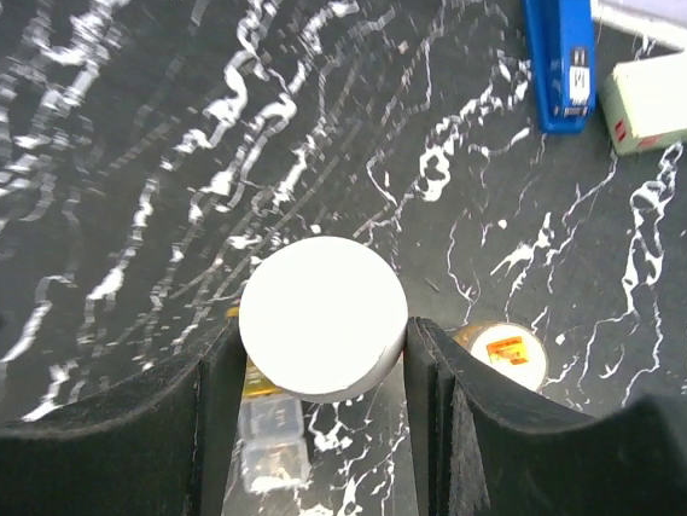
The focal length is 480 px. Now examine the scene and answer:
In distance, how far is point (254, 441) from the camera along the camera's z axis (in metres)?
0.29

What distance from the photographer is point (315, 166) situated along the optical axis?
1.180 feet

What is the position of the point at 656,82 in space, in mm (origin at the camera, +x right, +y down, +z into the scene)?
(219, -123, 328)

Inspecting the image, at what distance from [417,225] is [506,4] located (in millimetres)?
204

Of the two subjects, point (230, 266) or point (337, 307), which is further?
point (230, 266)

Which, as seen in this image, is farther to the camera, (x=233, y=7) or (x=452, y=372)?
(x=233, y=7)

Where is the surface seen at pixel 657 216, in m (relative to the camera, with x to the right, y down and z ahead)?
(0.230, -0.030, 0.341)

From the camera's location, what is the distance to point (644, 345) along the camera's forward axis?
31.9 cm

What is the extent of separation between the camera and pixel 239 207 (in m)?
0.35

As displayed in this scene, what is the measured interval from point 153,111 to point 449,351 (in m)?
0.34

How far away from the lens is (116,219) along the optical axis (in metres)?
0.35

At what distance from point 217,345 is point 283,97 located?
0.977ft

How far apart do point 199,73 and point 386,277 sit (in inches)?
12.86

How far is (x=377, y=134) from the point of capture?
364mm

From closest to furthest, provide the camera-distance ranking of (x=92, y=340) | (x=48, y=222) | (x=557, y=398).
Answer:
(x=557, y=398)
(x=92, y=340)
(x=48, y=222)

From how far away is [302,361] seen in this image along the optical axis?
11.8cm

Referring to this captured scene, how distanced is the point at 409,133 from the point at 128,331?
25.1cm

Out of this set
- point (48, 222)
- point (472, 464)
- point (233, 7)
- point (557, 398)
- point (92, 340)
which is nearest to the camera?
point (472, 464)

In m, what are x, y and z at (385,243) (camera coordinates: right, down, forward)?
(0.031, -0.010, 0.343)

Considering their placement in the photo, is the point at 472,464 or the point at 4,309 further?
the point at 4,309

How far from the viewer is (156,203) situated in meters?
0.36

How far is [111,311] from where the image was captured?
33.9 cm

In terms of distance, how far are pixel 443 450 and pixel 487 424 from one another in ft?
0.11
